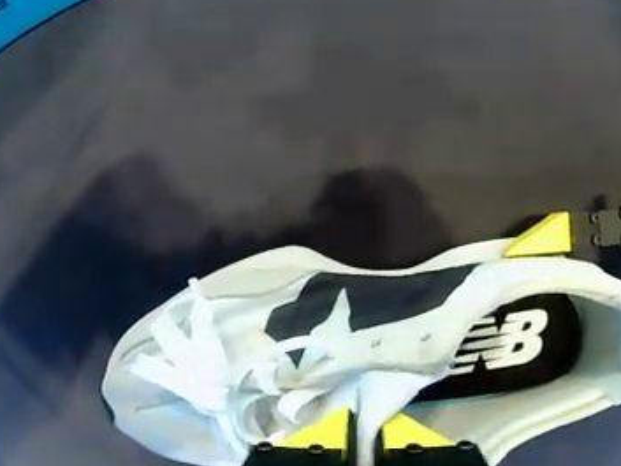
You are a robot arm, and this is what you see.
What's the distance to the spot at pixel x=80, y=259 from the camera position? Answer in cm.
22.4cm
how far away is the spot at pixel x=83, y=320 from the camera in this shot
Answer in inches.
8.8in
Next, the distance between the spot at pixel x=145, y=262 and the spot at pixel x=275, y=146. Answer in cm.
10.9cm
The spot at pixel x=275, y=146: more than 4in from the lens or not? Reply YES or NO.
YES
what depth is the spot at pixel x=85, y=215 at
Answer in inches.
8.8in
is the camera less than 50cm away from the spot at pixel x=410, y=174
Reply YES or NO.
YES
